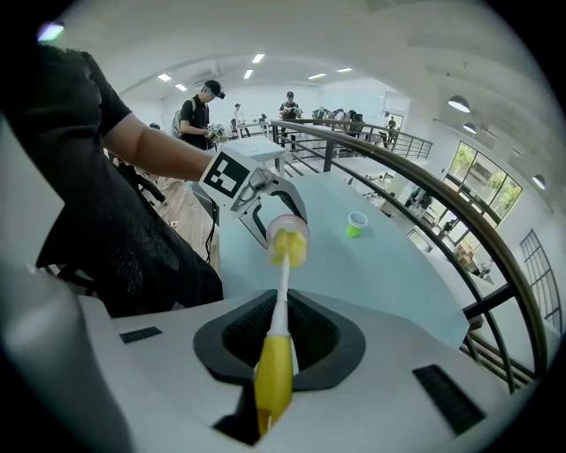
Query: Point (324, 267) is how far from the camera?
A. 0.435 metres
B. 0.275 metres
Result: A
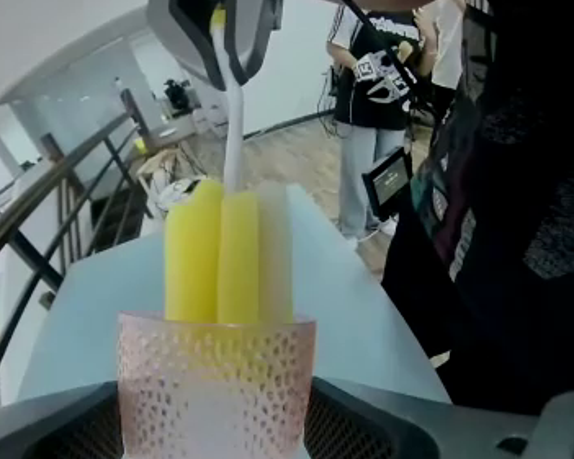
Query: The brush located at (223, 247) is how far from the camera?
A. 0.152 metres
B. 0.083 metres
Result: B
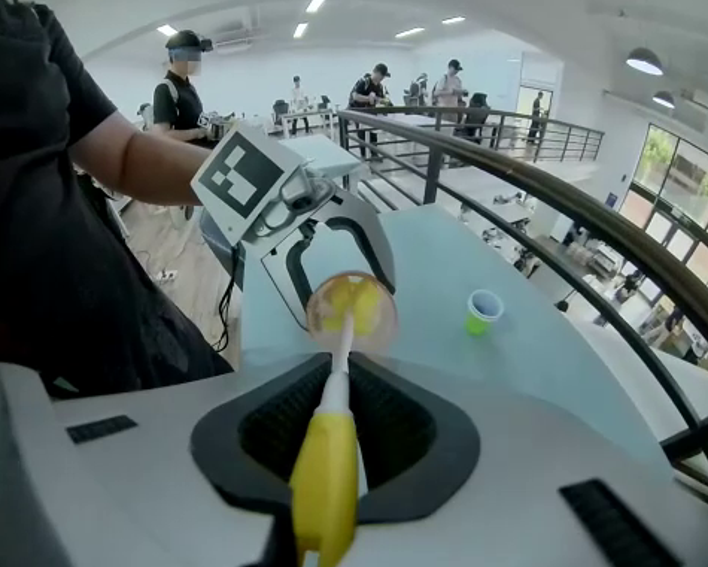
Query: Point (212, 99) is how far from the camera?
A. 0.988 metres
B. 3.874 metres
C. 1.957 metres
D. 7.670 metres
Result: B
